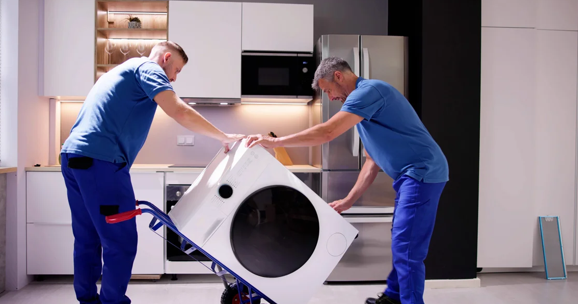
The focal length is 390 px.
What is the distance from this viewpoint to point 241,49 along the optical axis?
2993mm

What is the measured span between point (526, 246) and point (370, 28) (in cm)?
221

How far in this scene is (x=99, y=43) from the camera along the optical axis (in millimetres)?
2997

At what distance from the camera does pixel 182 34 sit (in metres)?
2.96

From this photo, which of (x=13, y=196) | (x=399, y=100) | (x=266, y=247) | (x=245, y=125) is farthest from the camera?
(x=245, y=125)

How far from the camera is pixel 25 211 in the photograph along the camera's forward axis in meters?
2.68

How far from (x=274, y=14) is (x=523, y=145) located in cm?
216

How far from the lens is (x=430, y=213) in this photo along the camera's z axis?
74.3 inches

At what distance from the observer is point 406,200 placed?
6.17 feet

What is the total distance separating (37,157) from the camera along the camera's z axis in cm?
289

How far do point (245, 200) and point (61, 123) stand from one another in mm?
2466

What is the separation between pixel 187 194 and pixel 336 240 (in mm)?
659

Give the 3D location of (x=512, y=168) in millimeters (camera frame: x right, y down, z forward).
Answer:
(1715, 128, 3000)

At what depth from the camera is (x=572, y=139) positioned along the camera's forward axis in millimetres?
3188

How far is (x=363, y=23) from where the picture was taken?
3.52 m

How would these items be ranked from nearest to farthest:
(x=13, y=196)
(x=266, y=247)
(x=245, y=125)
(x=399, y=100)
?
(x=266, y=247) → (x=399, y=100) → (x=13, y=196) → (x=245, y=125)

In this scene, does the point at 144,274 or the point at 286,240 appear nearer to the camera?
the point at 286,240

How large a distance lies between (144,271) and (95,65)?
1.58 meters

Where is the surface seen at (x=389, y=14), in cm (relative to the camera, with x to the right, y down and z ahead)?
(90, -124, 351)

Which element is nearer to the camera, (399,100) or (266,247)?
(266,247)

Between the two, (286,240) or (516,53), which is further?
(516,53)

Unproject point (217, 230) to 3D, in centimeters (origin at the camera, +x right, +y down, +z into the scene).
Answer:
(-29, 32, 154)

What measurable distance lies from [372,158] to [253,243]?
34.2 inches
